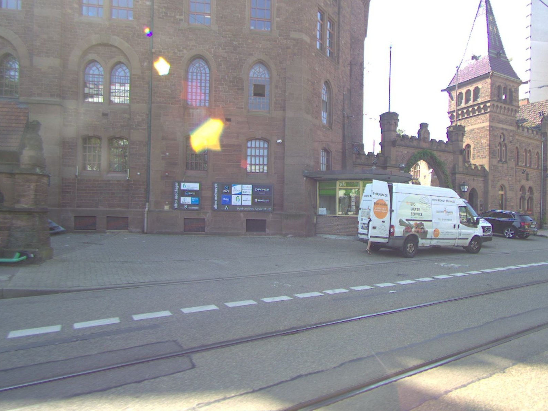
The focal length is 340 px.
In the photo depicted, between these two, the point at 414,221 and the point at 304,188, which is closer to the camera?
the point at 414,221

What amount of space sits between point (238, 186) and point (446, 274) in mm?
10665

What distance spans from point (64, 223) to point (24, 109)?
5.34 meters

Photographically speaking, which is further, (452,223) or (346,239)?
(346,239)

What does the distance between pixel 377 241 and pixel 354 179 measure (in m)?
5.09

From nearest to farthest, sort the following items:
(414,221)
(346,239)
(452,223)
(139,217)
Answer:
1. (414,221)
2. (452,223)
3. (346,239)
4. (139,217)

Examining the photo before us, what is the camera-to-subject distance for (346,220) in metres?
16.4

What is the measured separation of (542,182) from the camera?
100ft

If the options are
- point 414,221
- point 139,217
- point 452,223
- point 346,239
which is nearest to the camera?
point 414,221

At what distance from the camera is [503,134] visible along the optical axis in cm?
2732

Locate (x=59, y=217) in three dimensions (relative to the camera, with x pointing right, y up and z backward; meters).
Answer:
(-10.05, -0.54, -15.88)

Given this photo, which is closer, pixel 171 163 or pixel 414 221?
pixel 414 221

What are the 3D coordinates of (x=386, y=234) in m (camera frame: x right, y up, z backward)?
(3.91, -0.95, -11.63)

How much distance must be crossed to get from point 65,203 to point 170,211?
4.87 m

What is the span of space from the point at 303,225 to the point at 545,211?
27.6 metres

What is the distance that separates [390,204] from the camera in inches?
461

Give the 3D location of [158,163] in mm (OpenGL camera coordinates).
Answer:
(-5554, 1937, -16233)

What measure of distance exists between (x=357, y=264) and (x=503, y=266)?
162 inches

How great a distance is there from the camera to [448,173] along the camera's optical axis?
25.2 meters

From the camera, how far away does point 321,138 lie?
18524mm

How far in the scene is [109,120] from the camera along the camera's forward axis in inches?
642

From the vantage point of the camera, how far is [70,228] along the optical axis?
1594 centimetres

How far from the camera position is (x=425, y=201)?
12.4 metres
